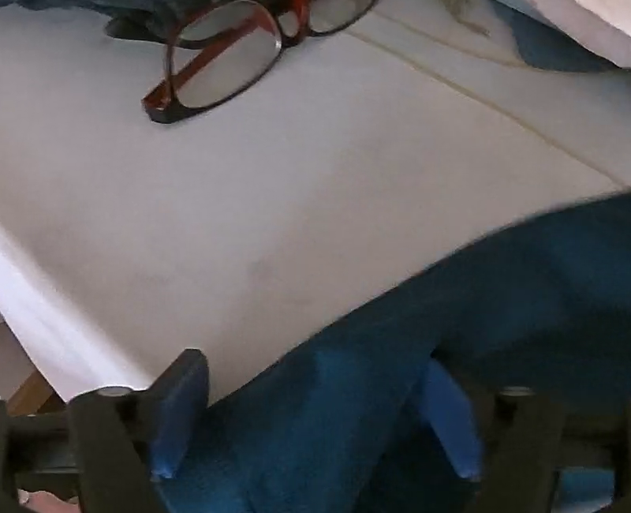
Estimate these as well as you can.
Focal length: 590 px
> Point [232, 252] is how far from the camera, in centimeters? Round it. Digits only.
19
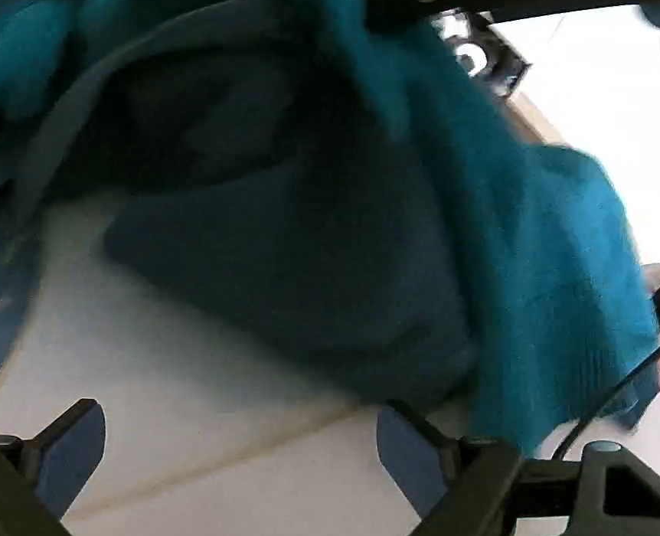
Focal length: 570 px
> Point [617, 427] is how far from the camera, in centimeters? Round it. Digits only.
25
